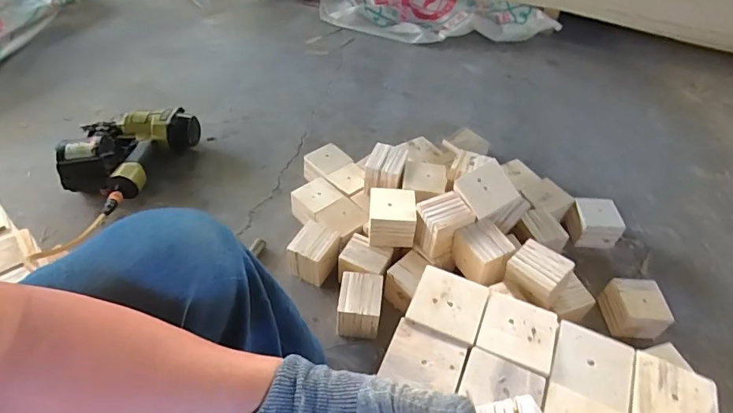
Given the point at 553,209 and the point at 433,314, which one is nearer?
the point at 433,314

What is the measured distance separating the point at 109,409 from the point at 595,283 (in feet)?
3.286

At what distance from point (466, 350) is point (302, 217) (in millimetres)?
594

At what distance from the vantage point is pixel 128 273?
370mm

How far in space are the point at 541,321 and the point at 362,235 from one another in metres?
0.434

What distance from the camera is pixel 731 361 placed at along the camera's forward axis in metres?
0.915

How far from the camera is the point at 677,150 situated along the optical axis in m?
1.422

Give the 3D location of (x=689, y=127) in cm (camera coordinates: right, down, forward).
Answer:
(109.1, -26.8, 153.3)

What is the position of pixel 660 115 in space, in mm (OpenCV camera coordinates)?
(1051, -326, 1625)

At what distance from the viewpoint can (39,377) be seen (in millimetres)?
281

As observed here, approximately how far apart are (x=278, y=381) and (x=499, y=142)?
109.5 cm

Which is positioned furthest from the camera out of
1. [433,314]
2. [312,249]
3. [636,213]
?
[636,213]

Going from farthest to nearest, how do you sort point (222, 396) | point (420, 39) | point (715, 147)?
point (420, 39) → point (715, 147) → point (222, 396)

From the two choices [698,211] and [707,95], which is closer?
[698,211]

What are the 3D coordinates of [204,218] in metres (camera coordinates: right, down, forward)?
(-0.148, 0.011, 0.415)

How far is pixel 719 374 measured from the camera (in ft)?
2.932

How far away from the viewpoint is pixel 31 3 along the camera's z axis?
1682 mm

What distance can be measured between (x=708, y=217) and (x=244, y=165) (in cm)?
123.6

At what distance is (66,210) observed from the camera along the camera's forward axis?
1068 millimetres

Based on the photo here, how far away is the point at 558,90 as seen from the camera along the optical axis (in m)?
1.752

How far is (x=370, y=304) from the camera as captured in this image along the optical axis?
0.829 metres

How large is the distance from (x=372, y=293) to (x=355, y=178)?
0.342m

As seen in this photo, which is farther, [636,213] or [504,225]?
[636,213]
